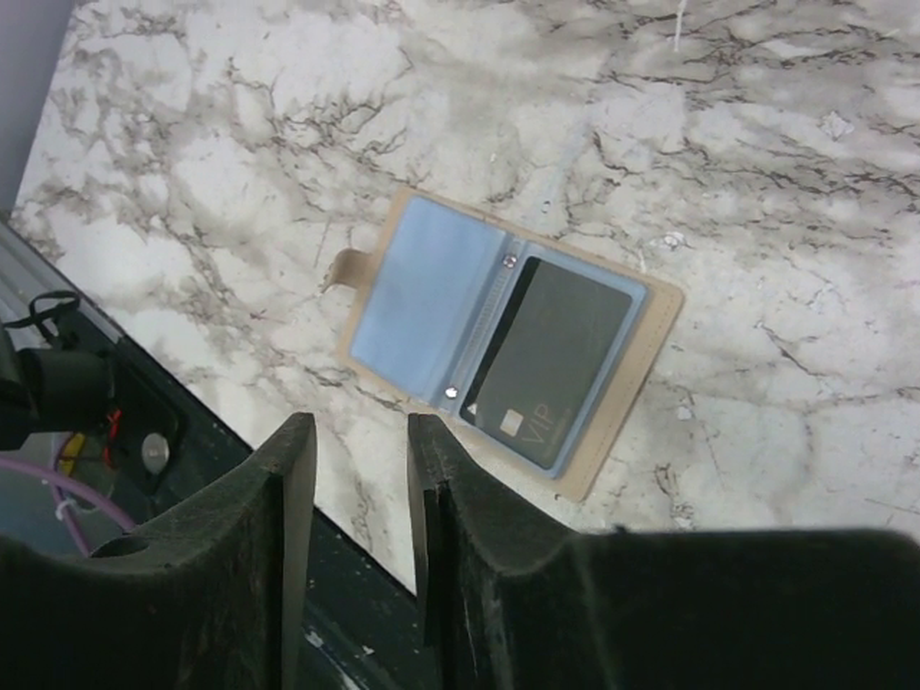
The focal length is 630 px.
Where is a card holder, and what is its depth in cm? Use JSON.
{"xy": [511, 329], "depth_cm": 29.4}
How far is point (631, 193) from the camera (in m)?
0.275
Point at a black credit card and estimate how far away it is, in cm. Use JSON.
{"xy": [567, 312], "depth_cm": 28.1}
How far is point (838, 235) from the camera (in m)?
0.231
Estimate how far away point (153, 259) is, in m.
0.473
